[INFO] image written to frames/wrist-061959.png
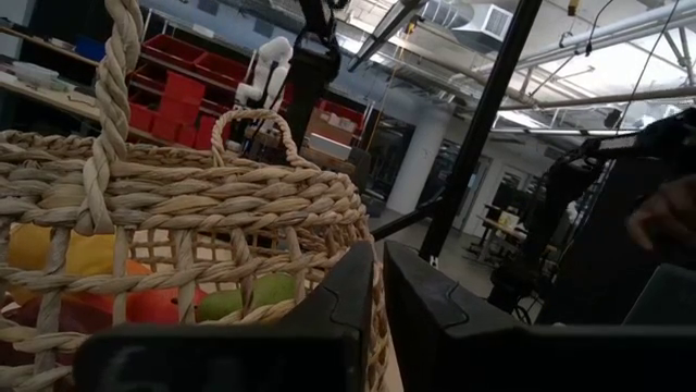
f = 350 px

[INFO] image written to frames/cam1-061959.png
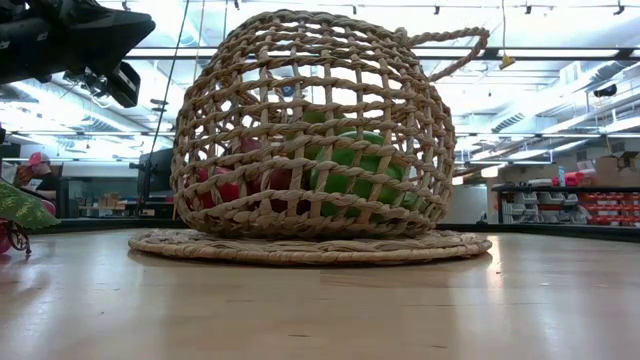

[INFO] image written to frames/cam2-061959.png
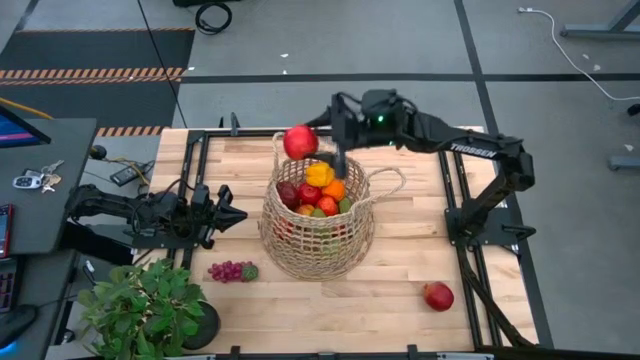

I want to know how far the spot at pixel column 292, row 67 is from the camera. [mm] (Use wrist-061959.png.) The camera is 683 millimeters from the spot at pixel column 292, row 67.
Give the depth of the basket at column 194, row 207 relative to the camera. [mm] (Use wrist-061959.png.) The depth is 160 millimeters.
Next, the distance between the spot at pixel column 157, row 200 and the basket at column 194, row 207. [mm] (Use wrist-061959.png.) Just about 16 millimeters.
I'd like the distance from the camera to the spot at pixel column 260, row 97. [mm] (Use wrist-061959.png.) Looks like 2565 millimeters.
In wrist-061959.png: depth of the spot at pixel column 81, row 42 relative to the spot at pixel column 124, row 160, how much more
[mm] Around 4339 millimeters, I think.
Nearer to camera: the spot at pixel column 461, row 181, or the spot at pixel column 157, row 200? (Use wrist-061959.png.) The spot at pixel column 157, row 200 is closer to the camera.
